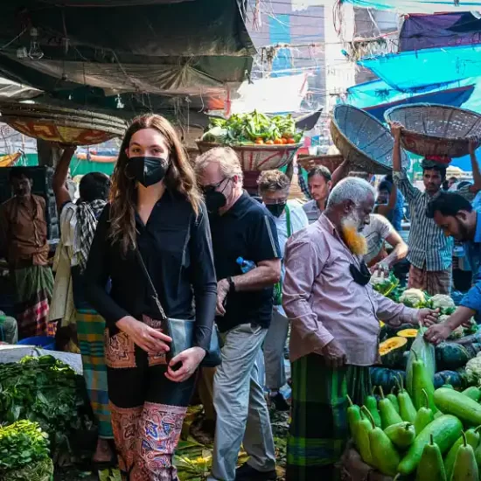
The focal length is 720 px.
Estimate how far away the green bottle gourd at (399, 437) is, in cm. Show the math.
Edges: (383, 431), (415, 431)
Actual size: about 15.3 cm
Size in the image = 415 - 383 = 32 px
Depth = focal length * actual size / size in the image = 720 * 15.3 / 32 = 344.2 cm
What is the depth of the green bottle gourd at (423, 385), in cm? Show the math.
Edges: (418, 358), (426, 407)
Actual size: about 28.8 cm
Size in the image = sqrt((426 - 418)^2 + (407 - 358)^2) = 50 px
Depth = focal length * actual size / size in the image = 720 * 28.8 / 50 = 414.7 cm
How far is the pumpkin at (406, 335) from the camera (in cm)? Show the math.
Edges: (397, 331), (410, 345)
Actual size: about 14.9 cm
Size in the image = sqrt((410 - 397)^2 + (345 - 331)^2) = 19 px
Depth = focal length * actual size / size in the image = 720 * 14.9 / 19 = 564.6 cm
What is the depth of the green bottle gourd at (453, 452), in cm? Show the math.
Edges: (479, 435), (445, 470)
Actual size: about 23.2 cm
Size in the image = sqrt((479 - 445)^2 + (470 - 435)^2) = 49 px
Depth = focal length * actual size / size in the image = 720 * 23.2 / 49 = 340.9 cm
